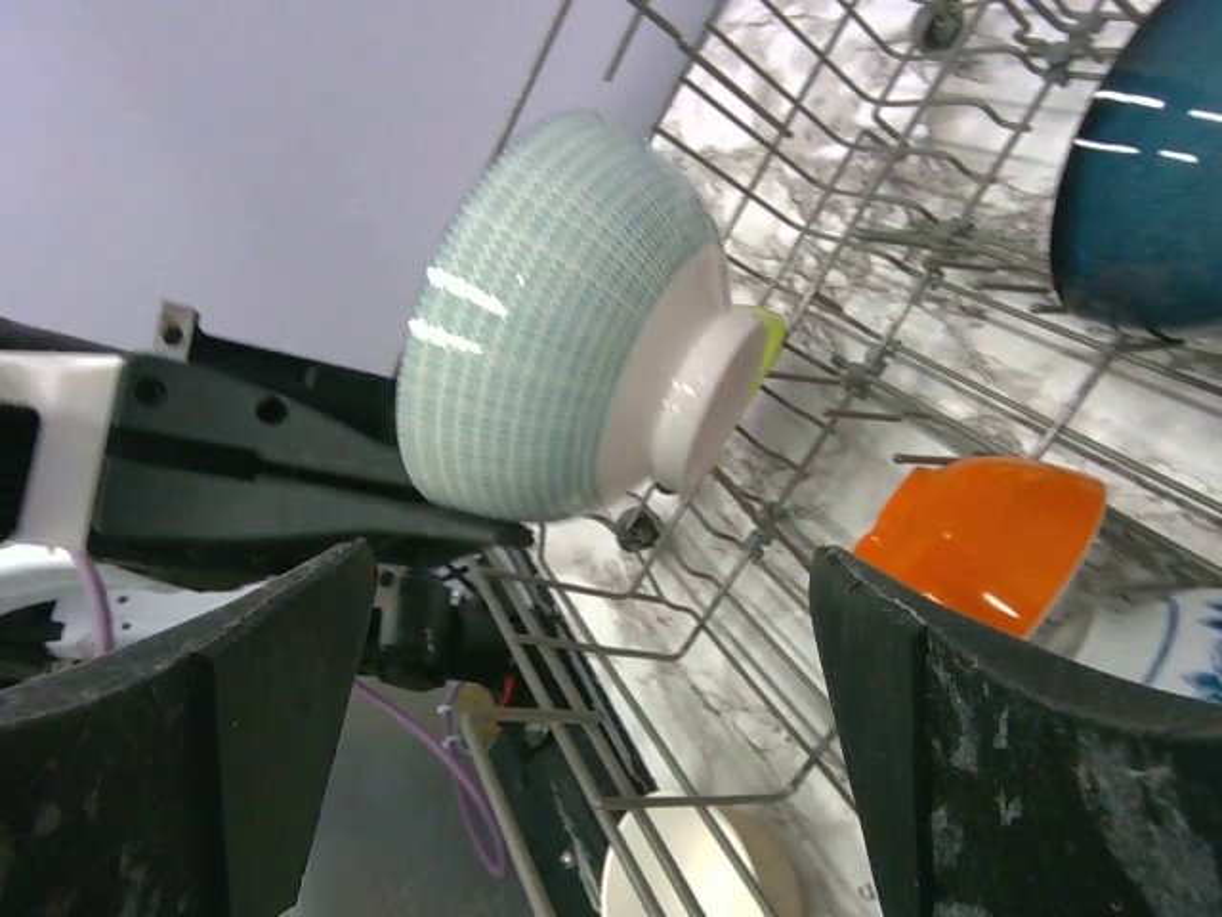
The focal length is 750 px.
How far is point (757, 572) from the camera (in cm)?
48.3
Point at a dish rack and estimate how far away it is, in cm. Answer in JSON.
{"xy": [871, 148], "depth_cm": 51.0}
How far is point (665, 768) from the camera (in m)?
0.496
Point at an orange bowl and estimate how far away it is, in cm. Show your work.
Position in the image: (990, 533)
Opposite edges: (905, 482), (1076, 571)
Size in pixels = √((1076 - 905)² + (571 - 482)²) = 193 px
Actual size ≈ 6.8 cm
Distance from the camera = focal length · actual size / size in pixels = 750 · 6.8 / 193 = 26.4 cm
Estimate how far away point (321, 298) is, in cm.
71.5
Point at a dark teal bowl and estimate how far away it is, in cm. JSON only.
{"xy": [1138, 199], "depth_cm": 22.6}
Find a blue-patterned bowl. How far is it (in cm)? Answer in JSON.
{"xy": [579, 363], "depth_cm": 15.8}
